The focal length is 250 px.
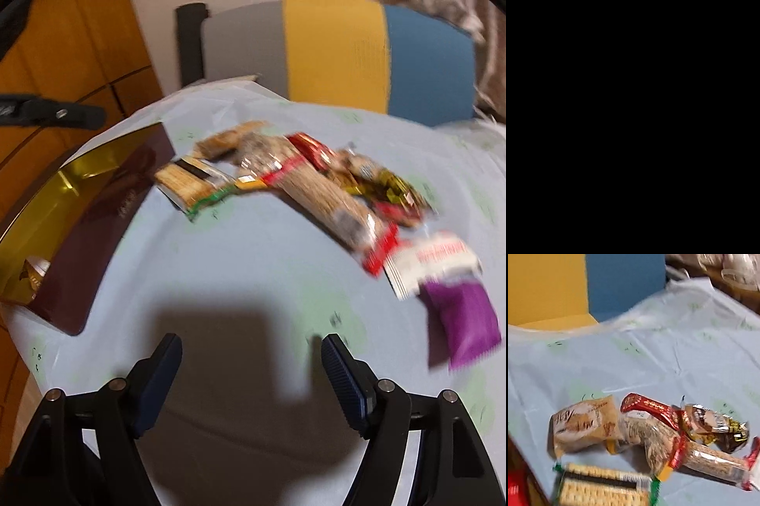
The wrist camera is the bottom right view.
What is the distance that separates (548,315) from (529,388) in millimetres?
644

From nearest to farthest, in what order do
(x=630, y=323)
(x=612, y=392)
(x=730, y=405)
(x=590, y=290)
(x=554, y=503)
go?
1. (x=554, y=503)
2. (x=612, y=392)
3. (x=730, y=405)
4. (x=630, y=323)
5. (x=590, y=290)

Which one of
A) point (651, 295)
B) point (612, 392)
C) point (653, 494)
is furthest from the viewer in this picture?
point (651, 295)

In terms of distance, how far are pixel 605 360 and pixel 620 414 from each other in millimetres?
144

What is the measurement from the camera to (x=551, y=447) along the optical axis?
0.854 feet

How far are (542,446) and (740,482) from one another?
0.805 feet

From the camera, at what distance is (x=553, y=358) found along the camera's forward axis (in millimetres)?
385

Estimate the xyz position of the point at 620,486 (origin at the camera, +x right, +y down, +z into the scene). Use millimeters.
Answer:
(-11, 102, 224)

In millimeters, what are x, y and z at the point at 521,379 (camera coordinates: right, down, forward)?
(-162, -6, 336)

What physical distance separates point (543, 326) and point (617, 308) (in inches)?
12.41

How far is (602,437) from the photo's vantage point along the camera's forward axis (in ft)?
0.824

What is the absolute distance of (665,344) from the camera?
485mm

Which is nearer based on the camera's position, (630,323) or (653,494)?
(653,494)

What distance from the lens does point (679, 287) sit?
931 mm

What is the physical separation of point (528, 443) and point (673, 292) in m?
0.847

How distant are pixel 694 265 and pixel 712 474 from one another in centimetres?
108.9

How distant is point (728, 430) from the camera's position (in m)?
0.305

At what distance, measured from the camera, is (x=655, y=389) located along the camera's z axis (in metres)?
0.374

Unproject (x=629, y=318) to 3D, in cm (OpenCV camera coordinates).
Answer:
(-0.7, -22.0, 86.9)

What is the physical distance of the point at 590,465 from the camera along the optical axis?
9.98 inches

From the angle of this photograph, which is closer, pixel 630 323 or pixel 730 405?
pixel 730 405

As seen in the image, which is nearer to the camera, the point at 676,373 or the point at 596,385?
the point at 596,385

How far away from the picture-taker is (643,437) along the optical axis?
0.854 ft
